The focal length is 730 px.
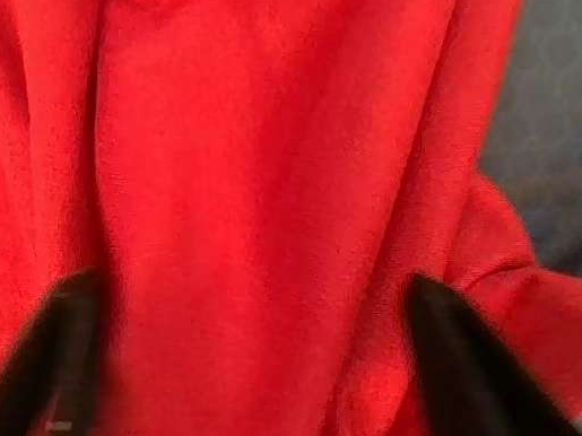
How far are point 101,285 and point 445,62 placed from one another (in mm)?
64

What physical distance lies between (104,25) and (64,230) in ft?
0.116

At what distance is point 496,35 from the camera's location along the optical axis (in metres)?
0.121

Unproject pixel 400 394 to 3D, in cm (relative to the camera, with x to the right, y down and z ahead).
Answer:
(1.7, 2.8, 11.8)

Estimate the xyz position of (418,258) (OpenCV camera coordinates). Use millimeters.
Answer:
(20, 7, 119)

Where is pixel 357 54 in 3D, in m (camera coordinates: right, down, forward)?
(0.010, -0.025, 0.117)

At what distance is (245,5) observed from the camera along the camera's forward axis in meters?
0.119

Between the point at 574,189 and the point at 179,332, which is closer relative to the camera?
the point at 179,332

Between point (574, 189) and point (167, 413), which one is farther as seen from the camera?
point (574, 189)

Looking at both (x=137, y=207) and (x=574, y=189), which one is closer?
(x=137, y=207)

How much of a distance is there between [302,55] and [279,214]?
2.5 cm

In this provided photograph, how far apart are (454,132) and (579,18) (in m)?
0.052

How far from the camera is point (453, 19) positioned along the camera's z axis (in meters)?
0.122

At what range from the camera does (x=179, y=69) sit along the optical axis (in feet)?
0.381

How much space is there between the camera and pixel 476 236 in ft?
0.411

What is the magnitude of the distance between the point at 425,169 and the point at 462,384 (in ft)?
0.135

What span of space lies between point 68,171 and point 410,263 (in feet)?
0.185

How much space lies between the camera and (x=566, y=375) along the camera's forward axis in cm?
11.5

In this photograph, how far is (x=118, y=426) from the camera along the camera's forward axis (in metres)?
0.108

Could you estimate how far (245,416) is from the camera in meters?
0.113

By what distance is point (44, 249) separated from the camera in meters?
0.115
